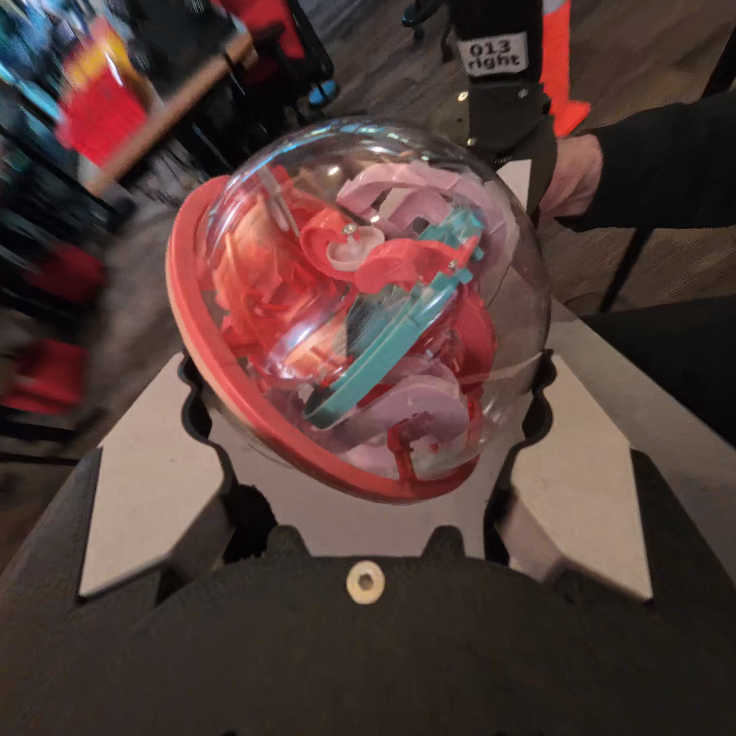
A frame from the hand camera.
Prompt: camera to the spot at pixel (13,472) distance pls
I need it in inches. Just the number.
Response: 84.6

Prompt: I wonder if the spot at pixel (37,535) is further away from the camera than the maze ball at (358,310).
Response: no

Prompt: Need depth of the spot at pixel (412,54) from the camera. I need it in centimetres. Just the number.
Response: 195.1

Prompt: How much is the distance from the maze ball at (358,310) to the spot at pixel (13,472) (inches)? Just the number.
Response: 129.7

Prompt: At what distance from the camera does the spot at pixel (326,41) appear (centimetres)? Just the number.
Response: 249.6

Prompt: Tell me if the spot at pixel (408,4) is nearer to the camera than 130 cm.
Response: no

